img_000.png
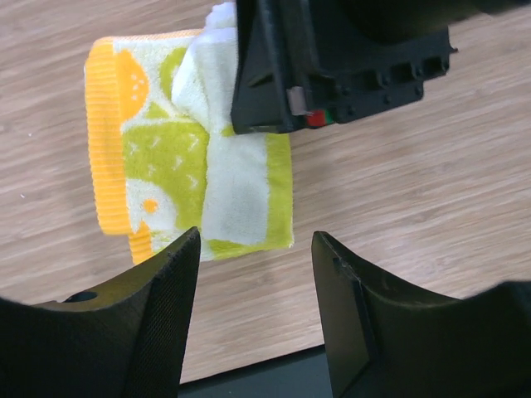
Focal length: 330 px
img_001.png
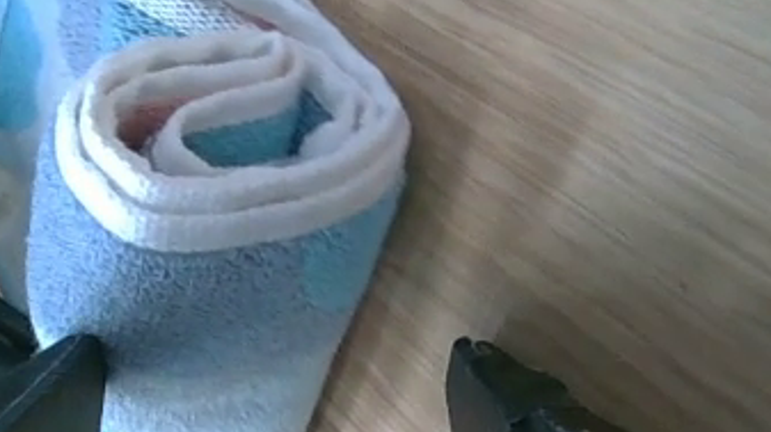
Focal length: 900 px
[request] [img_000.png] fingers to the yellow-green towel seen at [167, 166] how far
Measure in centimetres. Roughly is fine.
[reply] Roughly 9 cm.
